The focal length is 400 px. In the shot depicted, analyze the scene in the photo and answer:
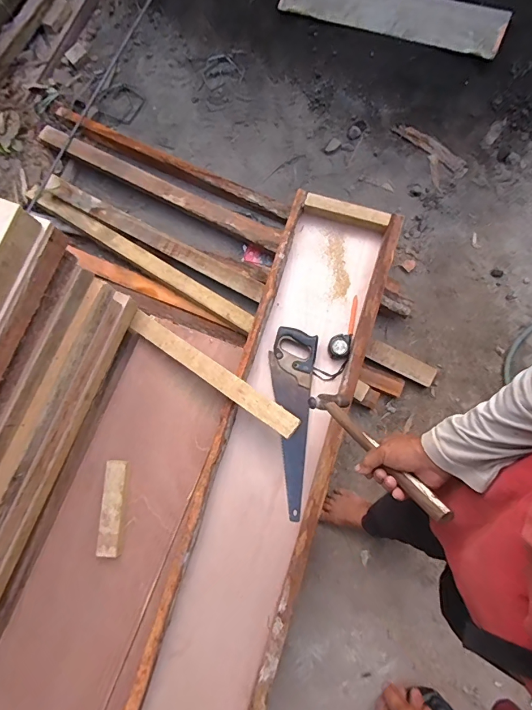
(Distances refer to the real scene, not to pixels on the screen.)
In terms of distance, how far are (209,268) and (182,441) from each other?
569 mm

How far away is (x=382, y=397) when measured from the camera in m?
1.242

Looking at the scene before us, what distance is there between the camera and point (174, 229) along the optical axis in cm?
143.4

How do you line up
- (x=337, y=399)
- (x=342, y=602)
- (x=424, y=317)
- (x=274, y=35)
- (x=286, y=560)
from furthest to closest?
(x=274, y=35) > (x=424, y=317) > (x=342, y=602) > (x=286, y=560) > (x=337, y=399)

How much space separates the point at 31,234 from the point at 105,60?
1.297 metres

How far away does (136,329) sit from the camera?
1105 millimetres

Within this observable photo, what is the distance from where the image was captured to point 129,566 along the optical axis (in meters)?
1.033

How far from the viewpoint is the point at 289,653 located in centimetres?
112.8

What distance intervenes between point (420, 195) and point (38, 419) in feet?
4.409

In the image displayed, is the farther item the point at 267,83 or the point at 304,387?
the point at 267,83

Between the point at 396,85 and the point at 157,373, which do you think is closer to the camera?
the point at 157,373

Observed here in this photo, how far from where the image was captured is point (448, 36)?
1.350 metres

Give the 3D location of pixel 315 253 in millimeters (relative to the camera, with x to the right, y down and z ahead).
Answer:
(142, -292, 1150)

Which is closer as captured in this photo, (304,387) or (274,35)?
(304,387)

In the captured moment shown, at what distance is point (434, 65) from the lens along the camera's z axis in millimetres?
1379

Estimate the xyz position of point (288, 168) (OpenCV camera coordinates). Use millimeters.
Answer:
(83, -676, 1454)

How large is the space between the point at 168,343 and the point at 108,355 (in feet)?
0.550

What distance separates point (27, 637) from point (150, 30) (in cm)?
210.4

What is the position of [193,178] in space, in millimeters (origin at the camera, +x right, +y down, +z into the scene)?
(-257, -628, 1427)

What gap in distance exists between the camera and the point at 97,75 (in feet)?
5.064

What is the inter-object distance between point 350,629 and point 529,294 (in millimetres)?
1163

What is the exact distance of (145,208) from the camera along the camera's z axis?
4.721 feet

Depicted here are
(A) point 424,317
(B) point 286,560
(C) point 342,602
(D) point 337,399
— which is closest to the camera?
(D) point 337,399
